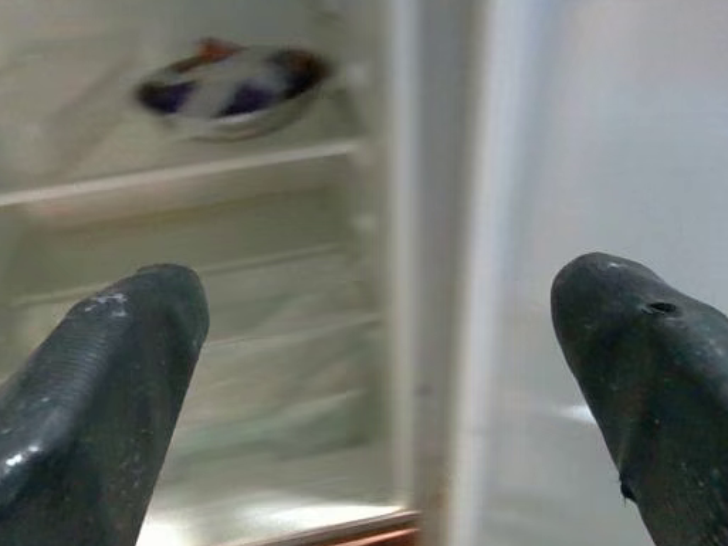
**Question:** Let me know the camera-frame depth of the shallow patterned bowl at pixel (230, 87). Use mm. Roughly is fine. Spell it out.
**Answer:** Four hundred seventy millimetres.

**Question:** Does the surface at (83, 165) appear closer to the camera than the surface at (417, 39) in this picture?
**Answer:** No.

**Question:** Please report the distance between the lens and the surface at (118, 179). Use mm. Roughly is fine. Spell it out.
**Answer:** Four hundred thirty-six millimetres.

